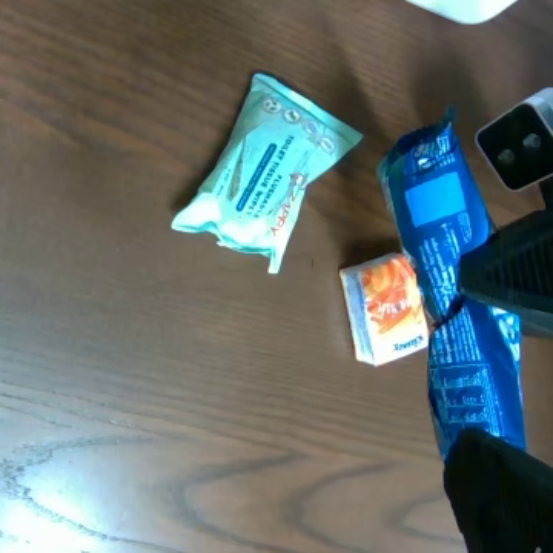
Is the arm lined up on the packet near column 289, row 139, give or take 3 cm? Reply YES or NO.
NO
side-to-side offset of the orange box near column 384, row 306 from fingertips
right by 13.0 cm
How far should I advance the hand so its fingertips are level with the packet near column 289, row 139?
about 26.0 cm
